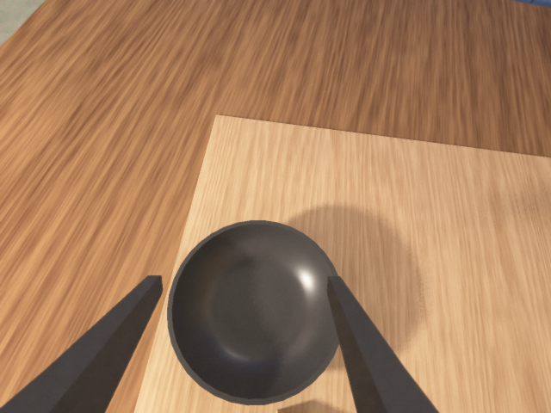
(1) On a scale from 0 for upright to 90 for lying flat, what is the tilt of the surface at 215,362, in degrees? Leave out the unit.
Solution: 43
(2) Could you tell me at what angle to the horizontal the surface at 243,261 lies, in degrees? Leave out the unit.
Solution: 29
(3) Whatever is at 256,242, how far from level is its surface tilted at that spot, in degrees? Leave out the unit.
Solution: 49
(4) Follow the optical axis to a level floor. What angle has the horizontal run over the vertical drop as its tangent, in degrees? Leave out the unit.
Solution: 26
